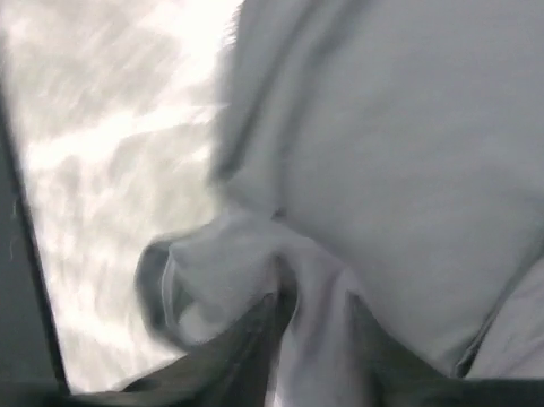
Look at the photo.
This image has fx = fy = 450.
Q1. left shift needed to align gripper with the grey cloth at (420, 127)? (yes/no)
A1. no

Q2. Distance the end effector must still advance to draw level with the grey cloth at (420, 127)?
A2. 4.2 in

